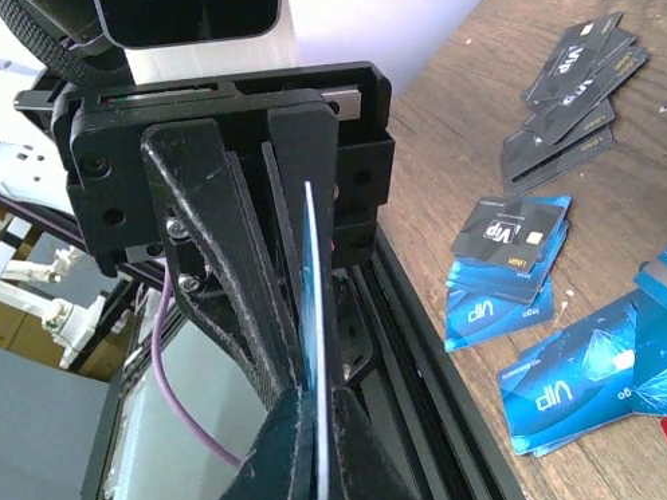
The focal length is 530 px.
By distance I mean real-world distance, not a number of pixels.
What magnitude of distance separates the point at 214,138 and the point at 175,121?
12 mm

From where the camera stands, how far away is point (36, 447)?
2.708m

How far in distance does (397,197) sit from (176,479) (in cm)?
41.9

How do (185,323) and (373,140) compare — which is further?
(185,323)

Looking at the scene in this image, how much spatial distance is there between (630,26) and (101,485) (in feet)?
2.931

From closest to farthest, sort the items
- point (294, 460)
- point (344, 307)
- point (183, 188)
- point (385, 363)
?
point (294, 460) → point (183, 188) → point (385, 363) → point (344, 307)

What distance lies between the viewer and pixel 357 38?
0.691 metres

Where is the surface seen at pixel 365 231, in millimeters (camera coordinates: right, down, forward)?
(11, -7, 184)

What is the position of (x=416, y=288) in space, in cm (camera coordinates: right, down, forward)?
(7.0, 3.3, 44.9)

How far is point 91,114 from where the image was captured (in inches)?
5.22

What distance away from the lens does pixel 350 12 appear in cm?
67.3

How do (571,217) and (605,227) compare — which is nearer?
(605,227)

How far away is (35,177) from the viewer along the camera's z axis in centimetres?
41.7

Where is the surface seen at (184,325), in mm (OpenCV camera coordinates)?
(-250, 126, 871)

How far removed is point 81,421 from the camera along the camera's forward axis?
3.031 meters

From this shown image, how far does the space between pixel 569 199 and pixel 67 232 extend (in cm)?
56.7

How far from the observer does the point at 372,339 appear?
1.466ft

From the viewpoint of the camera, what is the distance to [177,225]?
0.143 metres

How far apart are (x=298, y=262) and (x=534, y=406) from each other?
242 millimetres

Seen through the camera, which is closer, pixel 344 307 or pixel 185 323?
pixel 344 307

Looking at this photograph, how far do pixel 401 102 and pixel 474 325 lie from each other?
1.206 feet

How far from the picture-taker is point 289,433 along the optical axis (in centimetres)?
7.3

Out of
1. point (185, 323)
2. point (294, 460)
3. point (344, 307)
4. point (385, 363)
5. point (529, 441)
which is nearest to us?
point (294, 460)
